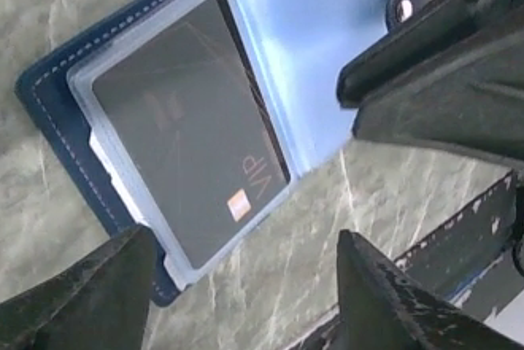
Relative to the gripper, the dark credit card at 183,105 is on the left.
The fingertips would draw even with the dark credit card at 183,105 after a forward move of 62 millimetres.
